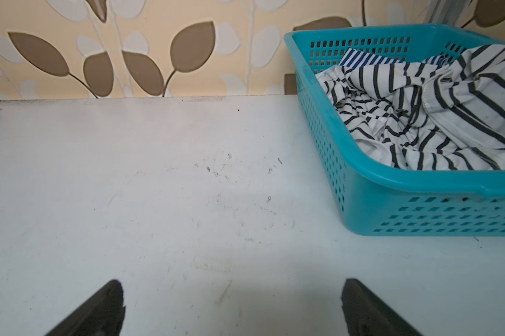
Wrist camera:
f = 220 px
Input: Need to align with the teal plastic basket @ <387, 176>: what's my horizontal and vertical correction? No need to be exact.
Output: 9 cm right, then 3 cm up
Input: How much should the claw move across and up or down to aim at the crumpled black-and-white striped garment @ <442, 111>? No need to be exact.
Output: 26 cm right, then 3 cm up
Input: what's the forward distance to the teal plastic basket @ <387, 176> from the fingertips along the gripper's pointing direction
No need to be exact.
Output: Approx. 5 cm
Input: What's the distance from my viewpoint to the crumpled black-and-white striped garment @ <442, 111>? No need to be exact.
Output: Approx. 26 cm
